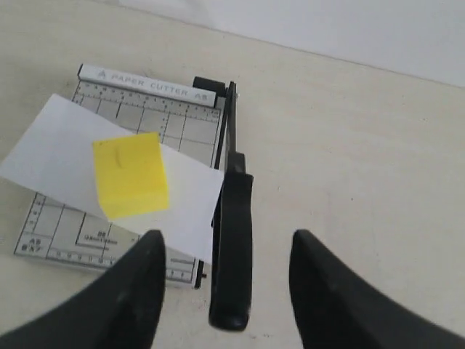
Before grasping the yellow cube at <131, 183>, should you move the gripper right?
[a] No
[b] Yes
a
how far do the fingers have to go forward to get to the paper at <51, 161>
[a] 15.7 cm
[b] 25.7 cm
b
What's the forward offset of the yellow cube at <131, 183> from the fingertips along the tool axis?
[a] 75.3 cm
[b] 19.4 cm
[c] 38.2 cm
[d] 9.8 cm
b
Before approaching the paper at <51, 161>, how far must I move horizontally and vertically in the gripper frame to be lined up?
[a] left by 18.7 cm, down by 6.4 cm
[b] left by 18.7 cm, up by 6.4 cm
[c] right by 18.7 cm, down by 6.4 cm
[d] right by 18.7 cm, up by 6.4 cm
a
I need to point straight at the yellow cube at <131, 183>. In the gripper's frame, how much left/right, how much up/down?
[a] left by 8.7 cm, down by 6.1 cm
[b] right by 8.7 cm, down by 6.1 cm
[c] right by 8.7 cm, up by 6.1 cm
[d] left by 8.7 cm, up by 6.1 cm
a
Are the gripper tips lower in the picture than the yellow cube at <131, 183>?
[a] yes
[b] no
a
